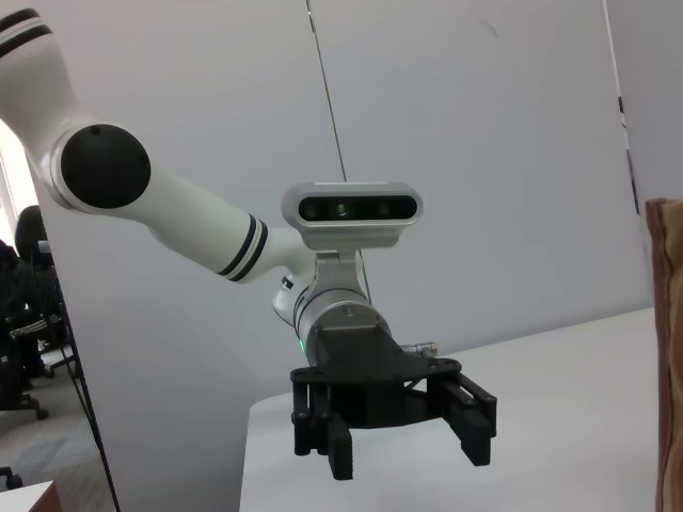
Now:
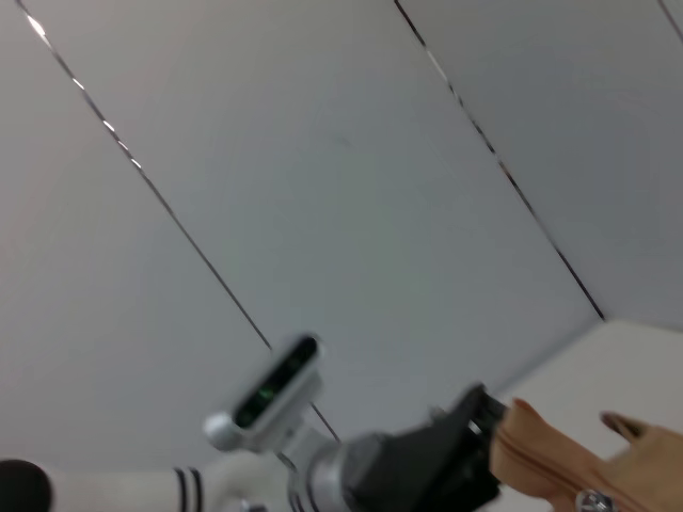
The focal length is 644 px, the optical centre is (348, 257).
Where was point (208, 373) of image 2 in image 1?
[280, 175]
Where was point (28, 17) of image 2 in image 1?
out of view
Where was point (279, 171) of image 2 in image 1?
[419, 19]
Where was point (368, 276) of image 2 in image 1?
[457, 154]
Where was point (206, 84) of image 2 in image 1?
out of view
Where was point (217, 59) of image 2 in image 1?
out of view
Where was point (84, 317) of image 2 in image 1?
[194, 72]
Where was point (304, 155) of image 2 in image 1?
[448, 15]
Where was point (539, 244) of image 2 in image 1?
[622, 194]
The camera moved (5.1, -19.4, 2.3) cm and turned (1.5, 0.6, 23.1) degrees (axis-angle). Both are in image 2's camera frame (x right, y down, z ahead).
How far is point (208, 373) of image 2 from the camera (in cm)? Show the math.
Same point in image 1: (280, 175)
Lens distortion: small
With the camera's turn undone = (280, 175) rotated by (-1.5, -0.6, -23.1) degrees = (250, 226)
Disparity in y = 226 - 373 = -147 px
Pixels from centre = 226 - 257 = -31 px
Depth = (focal length · move down - pixels from centre · move ahead) / disparity = (644 · (-19.4) - (-31) · 2.3) / (-147) = (-12493.6 - (-71.3)) / (-147) = -12422.3 / (-147) = 84.5 cm
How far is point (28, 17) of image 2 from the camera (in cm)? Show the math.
Same point in image 1: out of view, so can't triangulate
Estimated depth ≈ 80.6 cm
